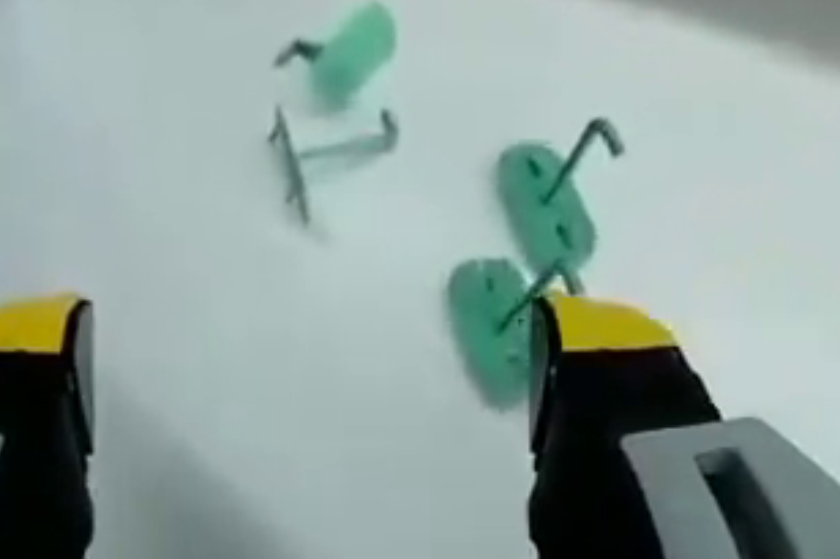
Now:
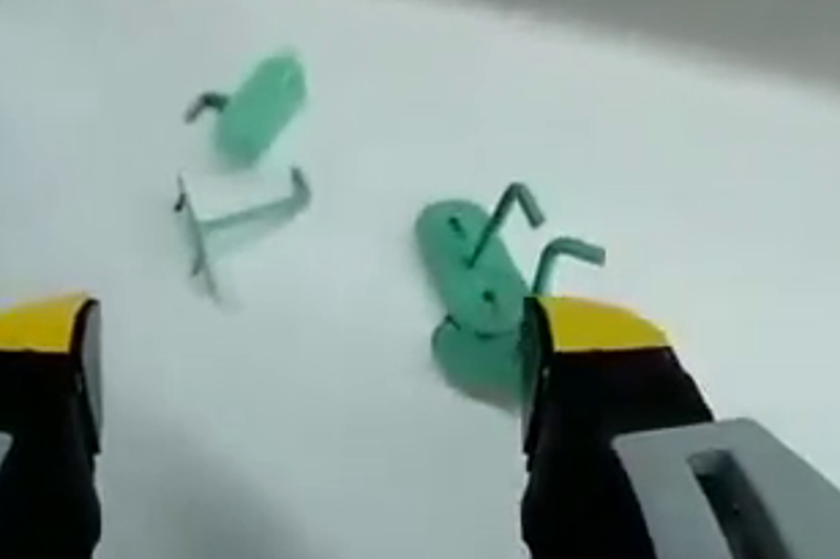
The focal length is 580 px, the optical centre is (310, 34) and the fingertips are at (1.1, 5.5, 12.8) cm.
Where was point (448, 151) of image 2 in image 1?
[527, 102]
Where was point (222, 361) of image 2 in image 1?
[311, 286]
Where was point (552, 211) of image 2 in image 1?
[628, 144]
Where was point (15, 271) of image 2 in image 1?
[87, 205]
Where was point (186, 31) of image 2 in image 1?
out of view
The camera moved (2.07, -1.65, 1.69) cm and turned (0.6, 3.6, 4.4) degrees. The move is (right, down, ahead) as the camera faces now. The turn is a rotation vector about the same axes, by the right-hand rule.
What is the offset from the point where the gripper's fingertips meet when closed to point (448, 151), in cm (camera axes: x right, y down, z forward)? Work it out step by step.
Same point in image 1: (527, 102)
Lens distortion: small
With the camera's turn undone = (527, 102) rotated by (-0.6, -3.6, -4.4) degrees = (491, 92)
Disparity in y = 92 - 151 = -59 px
Pixels from centre = 92 - 34 = 58 px
Depth = (focal length * move down - pixels from centre * move ahead) / disparity = (580 * (-1.65) - 58 * 1.69) / (-59) = (-957 - 98.02) / (-59) = -1055.02 / (-59) = 17.9 cm
Right of the camera: about 4.5 cm
Down from the camera: about 3.8 cm
From the fingertips = (right, down, depth) - fingertips = (4.5, 3.8, 17.9) - (1.1, 5.5, 12.8) = (3.4, -1.7, 5.1) cm
Is that point where the fingertips would close? no
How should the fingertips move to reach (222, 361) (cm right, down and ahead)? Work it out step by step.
Same point in image 1: (311, 286)
Lens distortion: too large to triangulate
Estimated depth: about 15.4 cm
Right of the camera: about -2.7 cm
Down from the camera: about 9.9 cm
From the fingertips = (right, down, depth) - fingertips = (-2.7, 9.9, 15.4) - (1.1, 5.5, 12.8) = (-3.8, 4.4, 2.6) cm
Is that point where the fingertips would close? no
